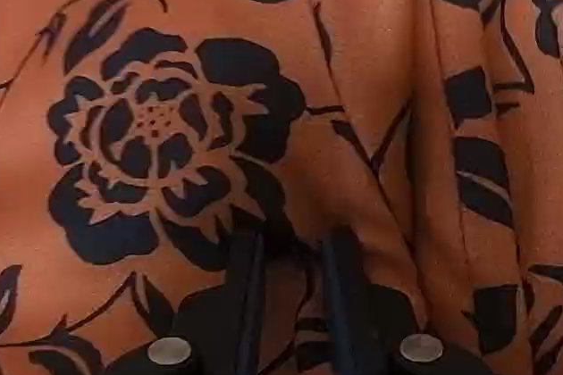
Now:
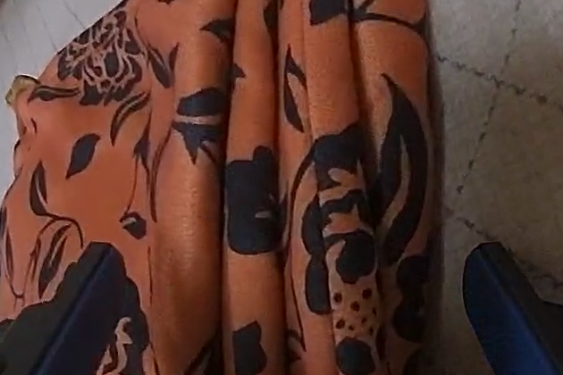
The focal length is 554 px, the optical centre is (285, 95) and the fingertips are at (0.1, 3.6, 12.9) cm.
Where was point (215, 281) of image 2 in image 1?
[413, 35]
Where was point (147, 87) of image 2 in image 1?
out of view
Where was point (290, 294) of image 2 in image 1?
[504, 47]
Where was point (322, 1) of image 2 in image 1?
out of view
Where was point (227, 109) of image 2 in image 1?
out of view
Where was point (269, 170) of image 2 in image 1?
out of view
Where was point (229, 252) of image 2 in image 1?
[439, 6]
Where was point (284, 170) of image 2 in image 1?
out of view
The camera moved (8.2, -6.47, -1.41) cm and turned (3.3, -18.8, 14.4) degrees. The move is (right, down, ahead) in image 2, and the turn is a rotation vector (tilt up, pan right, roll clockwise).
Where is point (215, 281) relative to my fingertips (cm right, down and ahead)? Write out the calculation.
In image 1: (413, 35)
Lens distortion: small
With the camera's turn undone = (413, 35) rotated by (-3.3, 18.8, -14.4) degrees = (606, 2)
Parallax in x = 606 − 215 = 391 px
Pixels from centre = 606 − 285 = 321 px
Depth = (focal length × move right − pixels from centre × move ahead) / parallax = (554 × 8.2 − 321 × (-1.41)) / 391 = (4542.8 − (-452.61)) / 391 = 4995.41 / 391 = 12.8 cm
Right of the camera ≈ -1.7 cm
Down from the camera ≈ 4.5 cm
From the fingertips = (right, down, depth) − fingertips = (-1.7, 4.5, 12.8) − (0.1, 3.6, 12.9) = (-1.8, 0.9, -0.1) cm
Between the fingers? yes
